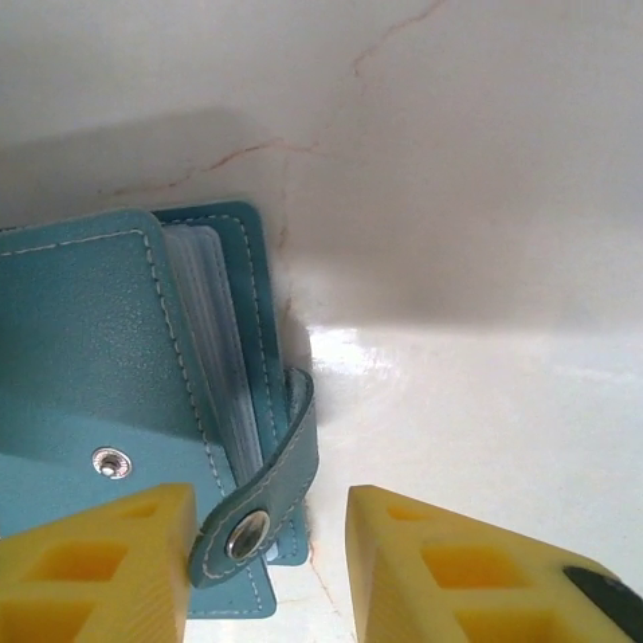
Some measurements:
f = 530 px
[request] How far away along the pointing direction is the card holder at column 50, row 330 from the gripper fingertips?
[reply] 2cm
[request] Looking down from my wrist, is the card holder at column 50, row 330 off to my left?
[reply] yes
